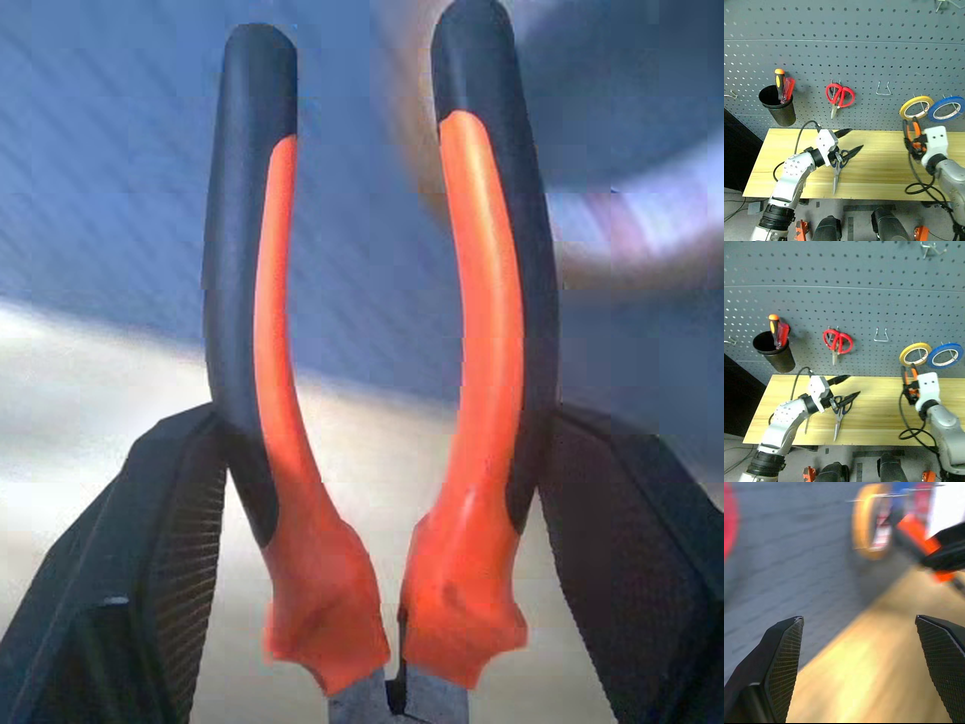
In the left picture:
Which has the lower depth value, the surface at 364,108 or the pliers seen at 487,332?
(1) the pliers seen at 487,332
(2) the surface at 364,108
1
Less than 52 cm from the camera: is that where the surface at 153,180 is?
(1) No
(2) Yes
2
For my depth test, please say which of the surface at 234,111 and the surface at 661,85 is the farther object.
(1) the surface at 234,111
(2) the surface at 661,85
2
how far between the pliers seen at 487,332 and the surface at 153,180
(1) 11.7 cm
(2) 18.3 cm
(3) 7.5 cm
2
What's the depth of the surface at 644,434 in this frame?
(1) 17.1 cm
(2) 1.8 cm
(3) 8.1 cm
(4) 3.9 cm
3
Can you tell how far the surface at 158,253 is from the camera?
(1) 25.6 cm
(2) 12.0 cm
1
